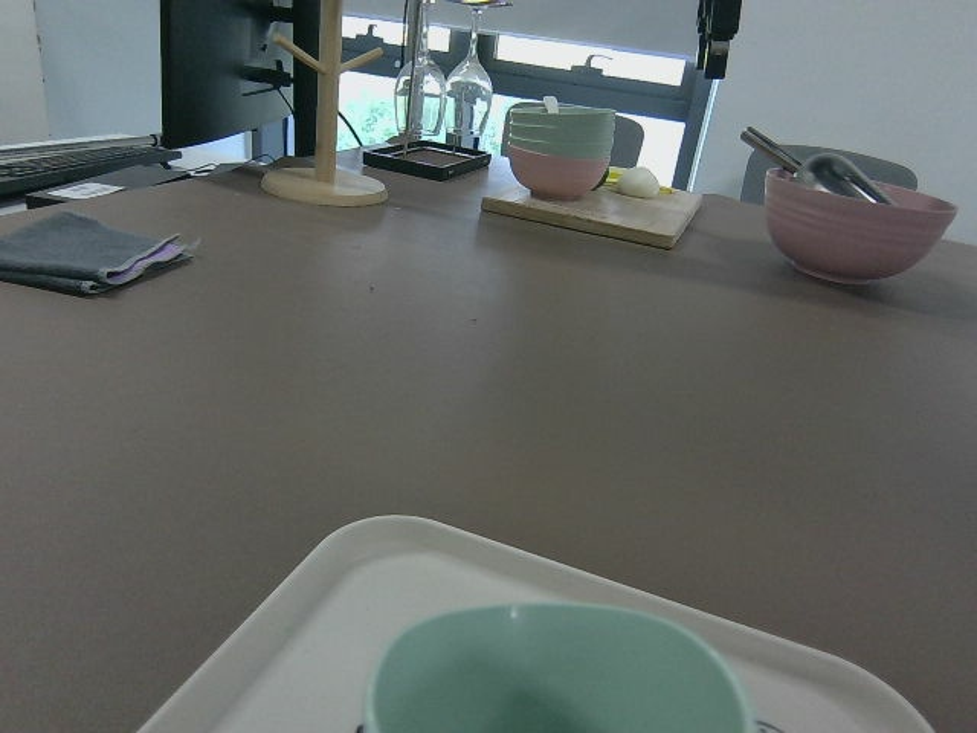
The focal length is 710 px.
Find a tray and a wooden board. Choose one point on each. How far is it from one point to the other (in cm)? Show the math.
Tray: pixel (293, 671), depth: about 22.6 cm
Wooden board: pixel (657, 222), depth: about 84.6 cm
Gap across the image: about 37.8 cm
Depth gap = 84.6 - 22.6 = 62.0 cm
Total distance = sqrt(gap across the image^2 + depth gap^2) = sqrt(37.8^2 + 62.0^2) = 72.6 cm
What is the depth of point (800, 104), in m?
1.949
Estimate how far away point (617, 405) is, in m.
0.432
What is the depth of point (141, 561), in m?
0.265
